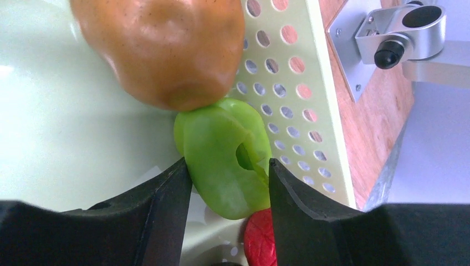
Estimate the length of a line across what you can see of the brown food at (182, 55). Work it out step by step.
Actual span ≈ 5.9 cm
Opposite edges: (100, 55), (241, 55)
Span in pixels = 241 - 100 = 141 px
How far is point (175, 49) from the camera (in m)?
0.09
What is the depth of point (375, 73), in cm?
30.0
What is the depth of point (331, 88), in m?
0.11
